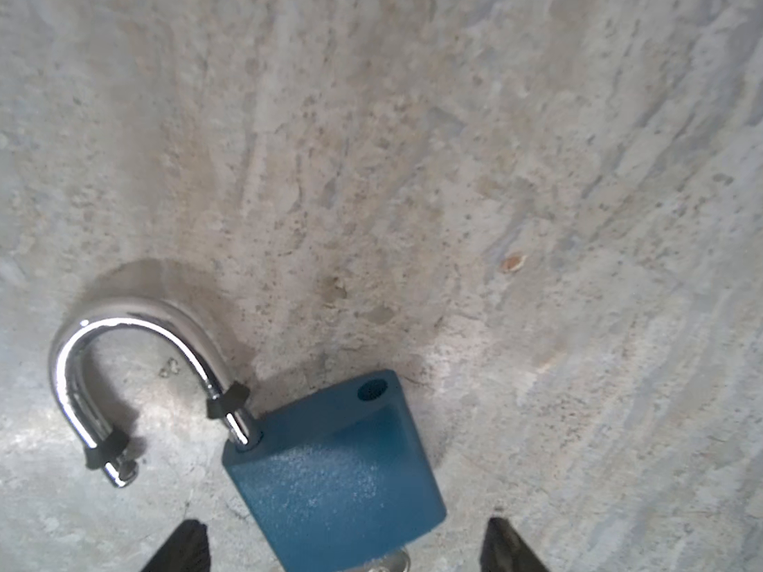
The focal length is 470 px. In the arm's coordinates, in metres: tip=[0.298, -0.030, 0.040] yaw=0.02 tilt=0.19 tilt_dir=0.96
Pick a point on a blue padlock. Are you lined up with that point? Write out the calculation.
Blue padlock: pixel (333, 475)
Going straight down, the gripper lands at: (320, 493)
Gap right in the image ≈ 0.003 m
Gap up in the image ≈ 0.004 m
Image right, in the arm's axes = (cos(yaw), sin(yaw)) = (cos(0.02), sin(0.02)) = (1.000, 0.020)
Image up, in the arm's axes = (-sin(yaw), cos(yaw)) = (-0.020, 1.000)
Move = gap right × image right + gap up × image up = 0.003 × (1.000, 0.020) + 0.004 × (-0.020, 1.000) = (0.003, 0.004) m
Goal = tip + move = (0.298, -0.030) + (0.003, 0.004) = (0.301, -0.026) m
Length of the move = √(0.003² + 0.004²) = 0.005 m
Lined up (within 0.02 m)? 0.005 < 0.02, so yes
